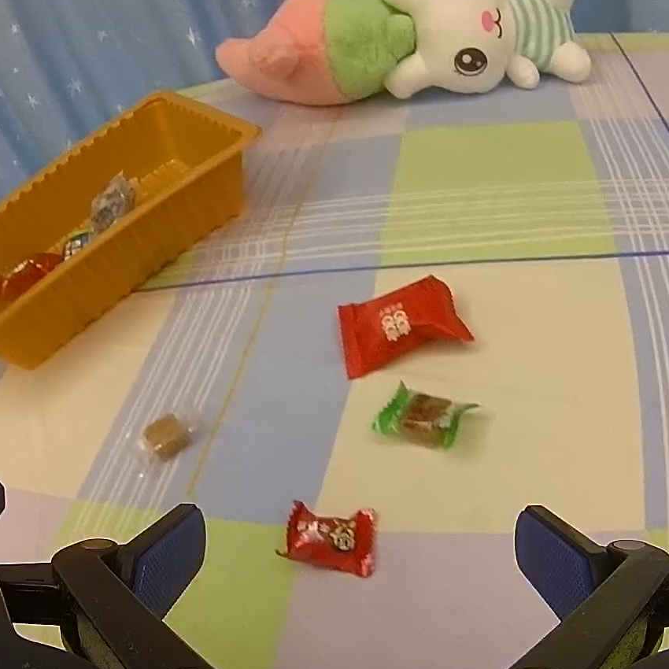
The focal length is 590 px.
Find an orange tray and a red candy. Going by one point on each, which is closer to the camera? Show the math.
Orange tray: at (180, 149), depth ≈ 51.9 cm
Red candy: at (394, 323), depth ≈ 29.8 cm
Comparison: 29.8 < 51.9
Closer: red candy
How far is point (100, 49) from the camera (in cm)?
75.7
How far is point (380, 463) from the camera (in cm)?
27.2
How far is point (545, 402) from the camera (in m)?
0.27
